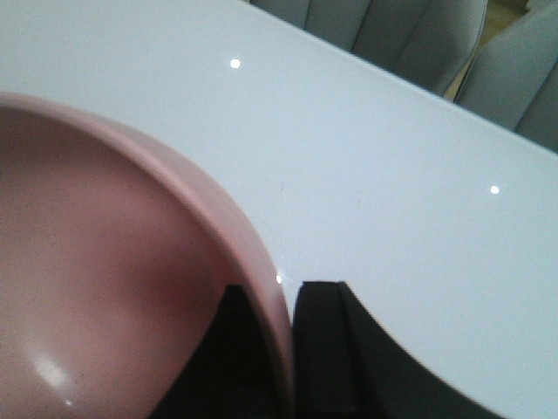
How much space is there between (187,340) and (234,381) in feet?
0.264

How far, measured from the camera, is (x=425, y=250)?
0.448 m

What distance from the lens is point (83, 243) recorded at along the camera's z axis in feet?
0.512

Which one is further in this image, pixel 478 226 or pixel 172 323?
pixel 478 226

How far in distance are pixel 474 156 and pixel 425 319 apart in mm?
257

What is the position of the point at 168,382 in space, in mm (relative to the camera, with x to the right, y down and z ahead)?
(-40, 64, 152)

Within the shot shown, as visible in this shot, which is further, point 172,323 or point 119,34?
point 119,34

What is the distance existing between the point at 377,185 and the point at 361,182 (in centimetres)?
1.9

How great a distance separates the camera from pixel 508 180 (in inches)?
20.99

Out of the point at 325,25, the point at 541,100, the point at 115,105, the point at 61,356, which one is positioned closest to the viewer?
the point at 61,356

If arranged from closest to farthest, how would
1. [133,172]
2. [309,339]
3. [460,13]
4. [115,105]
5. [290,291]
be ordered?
[309,339] < [133,172] < [290,291] < [115,105] < [460,13]

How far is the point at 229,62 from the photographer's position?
2.037ft

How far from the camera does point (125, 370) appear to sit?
0.518 feet

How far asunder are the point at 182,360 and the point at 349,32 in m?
0.924

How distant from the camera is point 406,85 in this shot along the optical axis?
64.2 cm

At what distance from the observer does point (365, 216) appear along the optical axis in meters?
0.467

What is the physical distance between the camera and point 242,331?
0.313 ft

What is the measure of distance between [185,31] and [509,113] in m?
0.624

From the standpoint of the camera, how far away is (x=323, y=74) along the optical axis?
63.2cm

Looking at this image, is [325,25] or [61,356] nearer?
[61,356]

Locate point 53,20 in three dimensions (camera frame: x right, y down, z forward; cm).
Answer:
(-33.5, -26.2, 63.1)

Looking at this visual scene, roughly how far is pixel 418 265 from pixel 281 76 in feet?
1.096

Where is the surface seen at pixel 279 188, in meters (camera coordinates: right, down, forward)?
(-0.003, -0.012, 0.477)
